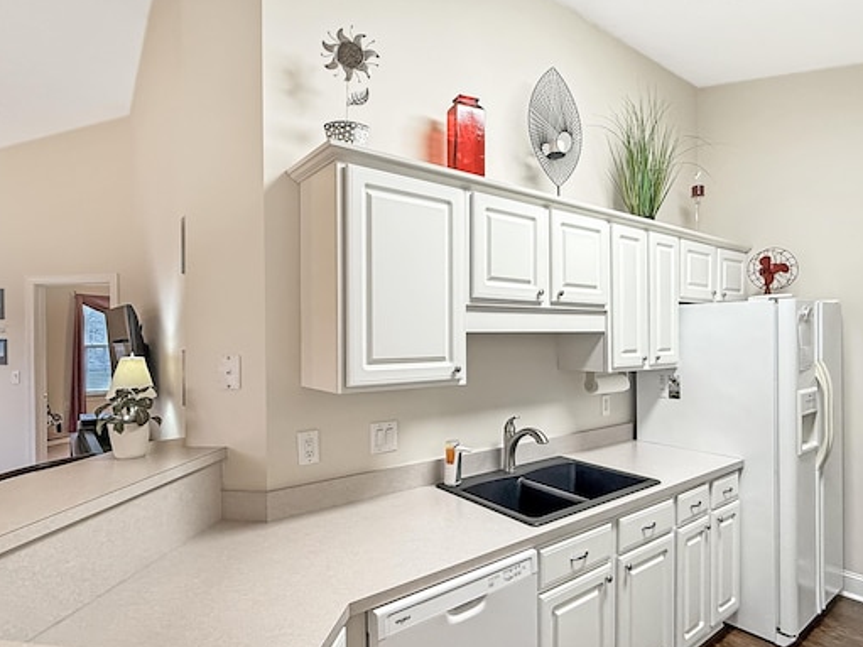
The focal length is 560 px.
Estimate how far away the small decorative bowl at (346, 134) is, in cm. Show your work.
Edge pixels: (323, 129), (368, 134)
Actual size ~ 14.7 cm
Size in the image = sqrt((368 - 323)**2 + (134 - 129)**2) = 45 px
Distance from the camera = focal length * actual size / size in the image = 560 * 14.7 / 45 = 182.9 cm
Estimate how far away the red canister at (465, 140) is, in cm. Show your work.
Edge pixels: (465, 94), (465, 173)
Actual size ~ 30.0 cm
Size in the image = 173 - 94 = 79 px
Distance from the camera = focal length * actual size / size in the image = 560 * 30.0 / 79 = 212.7 cm
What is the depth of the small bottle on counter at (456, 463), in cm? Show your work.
Edge pixels: (460, 442), (445, 485)
Actual size ~ 18.5 cm
Size in the image = sqrt((460 - 445)**2 + (485 - 442)**2) = 46 px
Distance from the camera = focal length * actual size / size in the image = 560 * 18.5 / 46 = 225.2 cm
